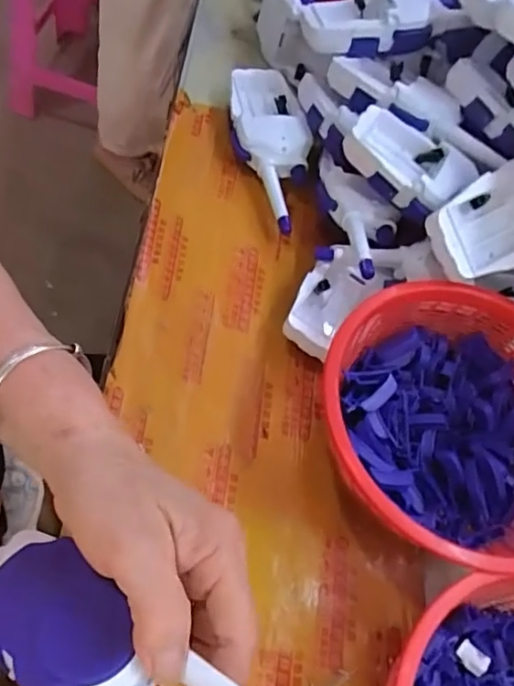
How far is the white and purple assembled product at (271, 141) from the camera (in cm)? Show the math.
Opposite edges: (235, 69), (288, 234)
Physical span ≈ 14.7 cm
Span in the image = √((288 − 235)² + (234 − 69)²) = 173 px
Focal length ≈ 580 px
Depth = focal length × physical span ÷ span in the image = 580 × 14.7 ÷ 173 = 49.3 cm
